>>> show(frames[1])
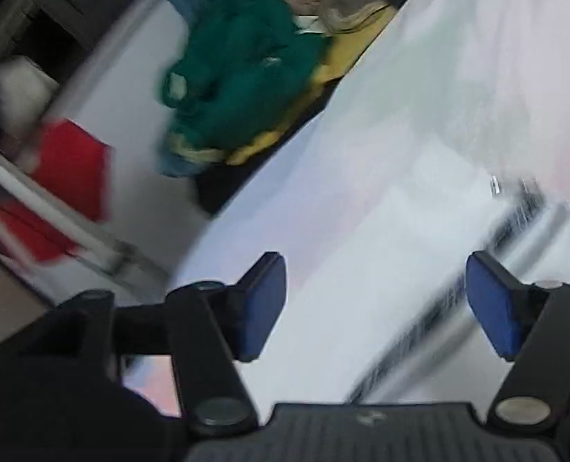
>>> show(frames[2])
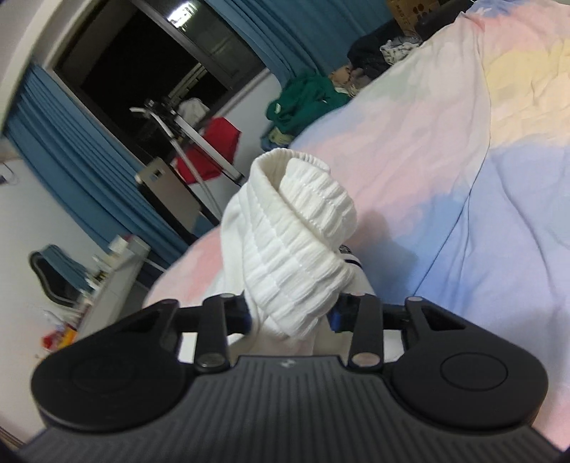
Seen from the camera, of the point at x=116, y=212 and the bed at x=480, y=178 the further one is the point at x=116, y=212.
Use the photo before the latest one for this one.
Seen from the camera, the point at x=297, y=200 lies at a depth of 0.37 meters.
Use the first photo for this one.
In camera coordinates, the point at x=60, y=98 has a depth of 1.55 meters.
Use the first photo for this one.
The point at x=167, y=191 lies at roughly 1.69 meters from the camera.
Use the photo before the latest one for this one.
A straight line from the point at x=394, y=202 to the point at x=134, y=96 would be 1.46 meters long.
